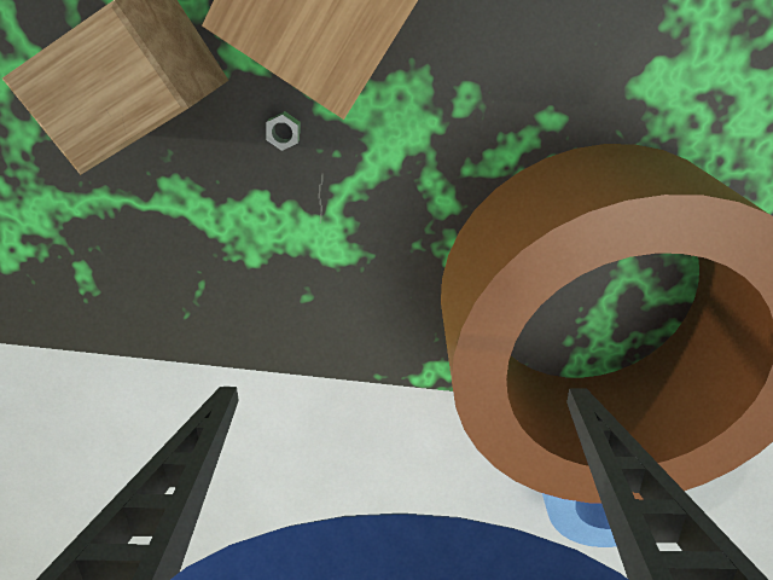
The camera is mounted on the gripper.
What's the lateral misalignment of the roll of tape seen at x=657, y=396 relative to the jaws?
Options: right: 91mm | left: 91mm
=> right: 91mm
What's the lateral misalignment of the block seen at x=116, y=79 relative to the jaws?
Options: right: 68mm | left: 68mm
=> left: 68mm
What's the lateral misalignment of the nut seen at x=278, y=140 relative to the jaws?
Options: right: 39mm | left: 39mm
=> left: 39mm
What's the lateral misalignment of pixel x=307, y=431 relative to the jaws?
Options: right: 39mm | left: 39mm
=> left: 39mm
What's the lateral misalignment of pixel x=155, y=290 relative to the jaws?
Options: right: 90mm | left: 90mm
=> left: 90mm
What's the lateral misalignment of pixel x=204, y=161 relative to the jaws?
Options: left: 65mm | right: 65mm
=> left: 65mm
